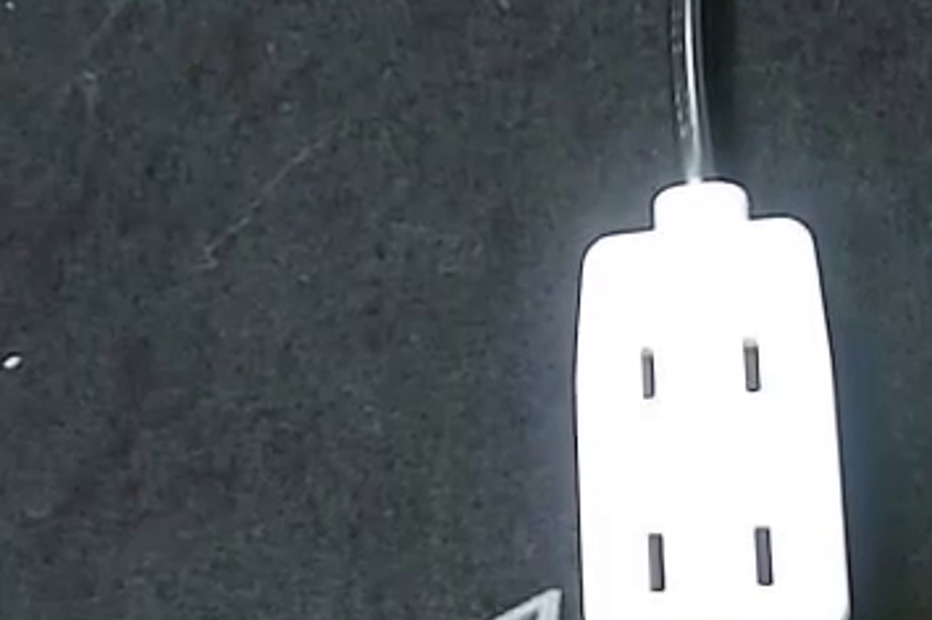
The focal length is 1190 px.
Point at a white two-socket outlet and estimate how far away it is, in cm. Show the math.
Pixel: (704, 390)
Opposite edges: (577, 421), (832, 409)
Apparent size = √((832 − 577)² + (421 − 409)²) = 255 px
Actual size ≈ 2.8 cm
Distance = focal length × actual size / apparent size = 1190 × 2.8 / 255 = 13.1 cm
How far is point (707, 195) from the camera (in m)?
0.146
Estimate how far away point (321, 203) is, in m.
0.162
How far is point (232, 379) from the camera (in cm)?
16.0
